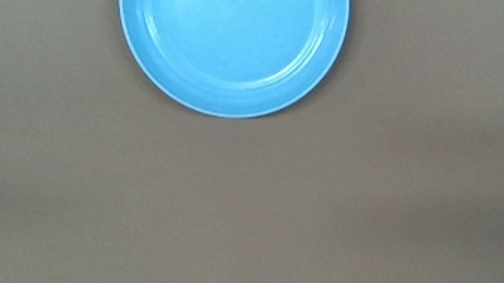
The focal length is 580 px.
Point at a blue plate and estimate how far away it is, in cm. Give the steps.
Pixel: (234, 0)
Endpoints: (119, 1), (350, 1)
Span in pixels = 350 - 119 = 231 px
Actual span: about 20.2 cm
Depth = focal length * actual span / span in pixels = 580 * 20.2 / 231 = 50.7 cm
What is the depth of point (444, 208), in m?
0.57
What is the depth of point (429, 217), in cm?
57.5
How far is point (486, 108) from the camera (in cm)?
55.2
